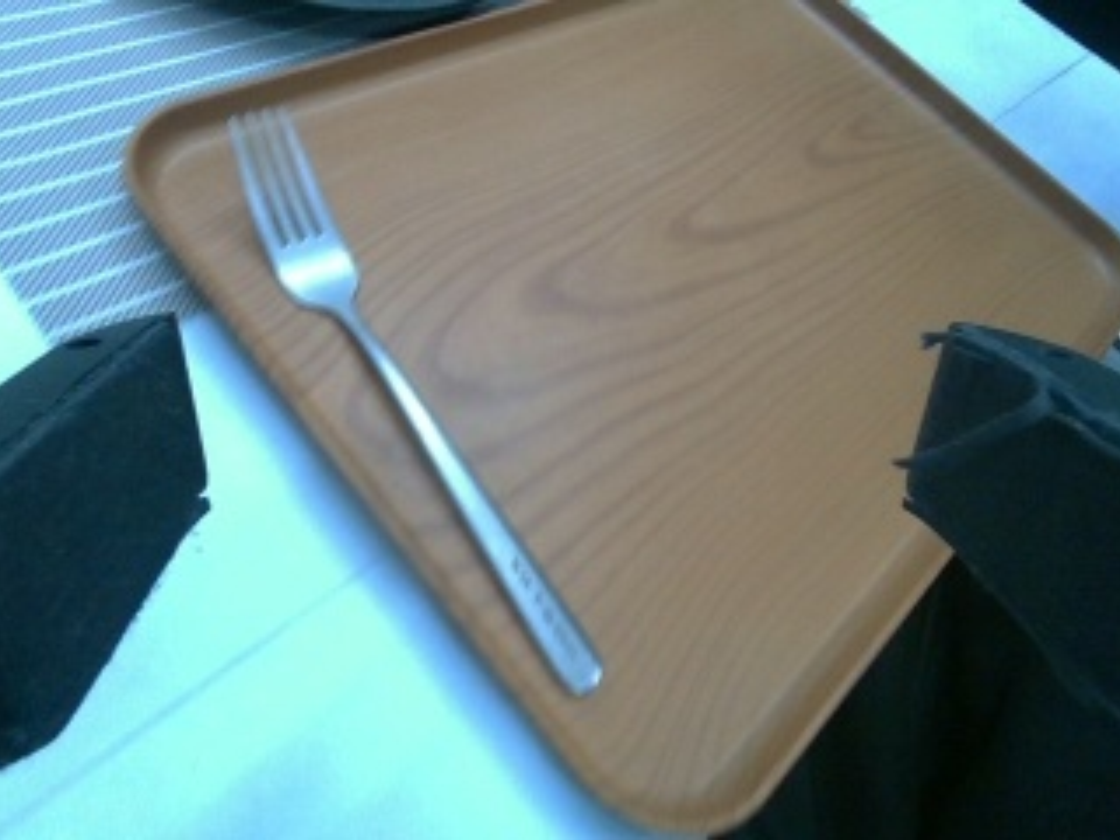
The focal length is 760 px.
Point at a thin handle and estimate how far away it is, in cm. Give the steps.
Location: (561, 642)
Opposite edges: (343, 313), (594, 689)
Size in the image = √((594 − 343)² + (689 − 313)²) = 452 px
True size ≈ 12.9 cm
Distance from the camera = focal length × true size / size in the image = 760 × 12.9 / 452 = 21.7 cm
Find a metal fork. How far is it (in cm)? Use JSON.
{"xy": [309, 257], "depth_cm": 23.7}
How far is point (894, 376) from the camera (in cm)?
28.6
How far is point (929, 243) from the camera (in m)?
0.34
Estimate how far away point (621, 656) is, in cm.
20.4
